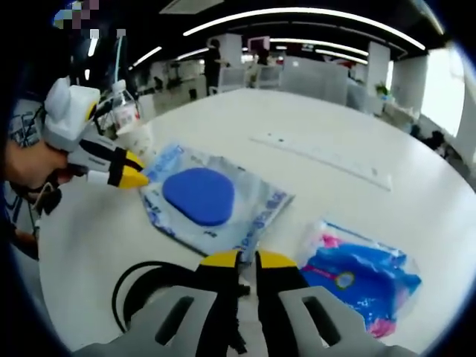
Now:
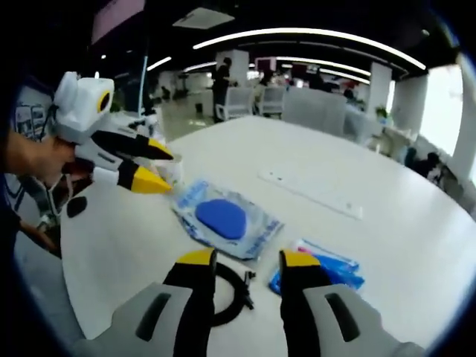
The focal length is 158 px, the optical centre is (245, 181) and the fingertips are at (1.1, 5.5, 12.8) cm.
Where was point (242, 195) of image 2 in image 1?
[228, 160]
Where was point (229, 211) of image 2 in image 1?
[209, 183]
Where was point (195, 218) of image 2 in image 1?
[162, 197]
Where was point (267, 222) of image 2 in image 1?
[267, 194]
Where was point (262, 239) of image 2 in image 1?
[260, 223]
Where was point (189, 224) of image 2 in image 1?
[151, 206]
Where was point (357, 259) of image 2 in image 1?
[402, 248]
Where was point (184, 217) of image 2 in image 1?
[147, 196]
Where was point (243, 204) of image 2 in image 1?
[229, 172]
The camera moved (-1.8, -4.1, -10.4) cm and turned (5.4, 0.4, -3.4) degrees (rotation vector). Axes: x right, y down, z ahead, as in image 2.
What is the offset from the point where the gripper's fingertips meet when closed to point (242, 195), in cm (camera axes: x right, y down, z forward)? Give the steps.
Same point in image 1: (228, 160)
Lens distortion: small
With the camera's turn undone = (228, 160) rotated by (-5.4, -0.4, 3.4) degrees = (228, 174)
Parallax in y = 174 - 195 = -21 px
Pixels from centre = 174 - 181 = -7 px
Depth = (focal length · move down - pixels from centre · move ahead) / parallax = (158 · (-4.1) - (-7) · (-10.4)) / (-21) = (-647.8 - 72.8) / (-21) = -720.6 / (-21) = 34.3 cm
Right of the camera ≈ -0.5 cm
Down from the camera ≈ 3.3 cm
From the fingertips = (right, down, depth) - fingertips = (-0.5, 3.3, 34.3) - (1.1, 5.5, 12.8) = (-1.6, -2.2, 21.5) cm
Between the fingers? no
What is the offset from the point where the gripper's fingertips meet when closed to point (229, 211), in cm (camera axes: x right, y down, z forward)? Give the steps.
Same point in image 1: (209, 183)
Lens distortion: small
With the camera's turn undone = (209, 183) rotated by (-5.4, -0.4, 3.4) degrees = (207, 196)
Parallax in x = 207 - 229 = -22 px
Pixels from centre = 207 - 245 = -38 px
Depth = (focal length · move right - pixels from centre · move ahead) / parallax = (158 · (-1.8) - (-38) · (-10.4)) / (-22) = (-284.4 - 395.2) / (-22) = -679.6 / (-22) = 30.9 cm
Right of the camera ≈ -3.1 cm
Down from the camera ≈ 6.1 cm
From the fingertips = (right, down, depth) - fingertips = (-3.1, 6.1, 30.9) - (1.1, 5.5, 12.8) = (-4.2, 0.6, 18.1) cm
Between the fingers? no
